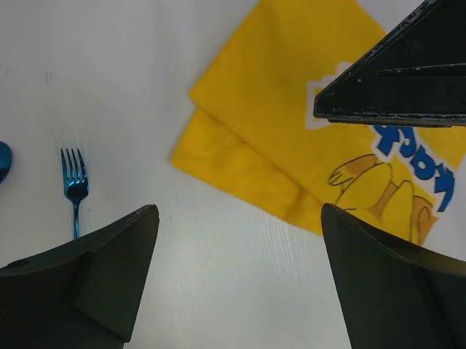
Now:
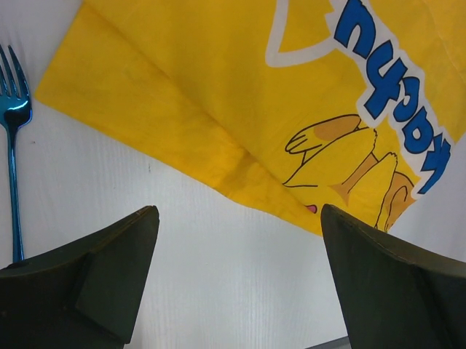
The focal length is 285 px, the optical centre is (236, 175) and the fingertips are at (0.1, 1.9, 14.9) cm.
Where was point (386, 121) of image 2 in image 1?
[396, 157]
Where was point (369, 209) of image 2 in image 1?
[400, 227]
